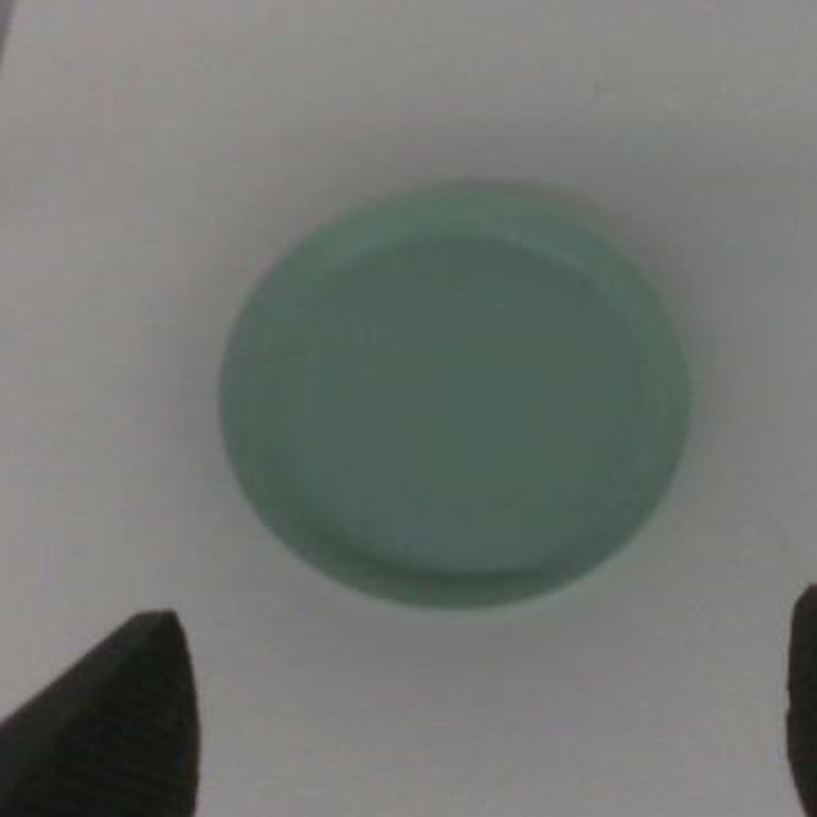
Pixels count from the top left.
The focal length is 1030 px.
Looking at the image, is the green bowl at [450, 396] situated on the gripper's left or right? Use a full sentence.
Relative to the end effector, the green bowl at [450, 396] falls on the left.
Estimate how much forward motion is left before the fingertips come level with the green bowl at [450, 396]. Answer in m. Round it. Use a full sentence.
The green bowl at [450, 396] lies ahead of the gripper tips, along the gripper axis, by 0.29 m.
